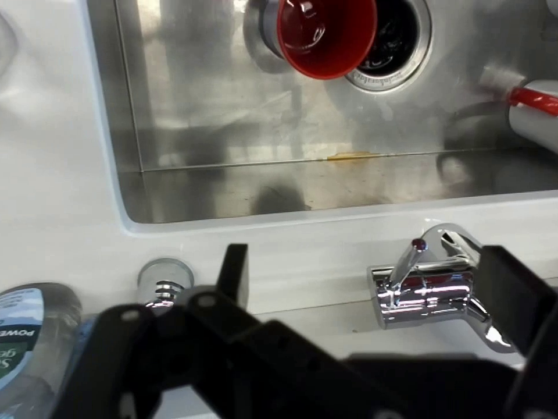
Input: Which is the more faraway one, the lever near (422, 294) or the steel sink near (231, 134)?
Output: steel sink
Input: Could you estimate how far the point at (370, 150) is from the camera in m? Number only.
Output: 0.531
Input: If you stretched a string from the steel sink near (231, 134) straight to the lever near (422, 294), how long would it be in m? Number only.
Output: 0.281
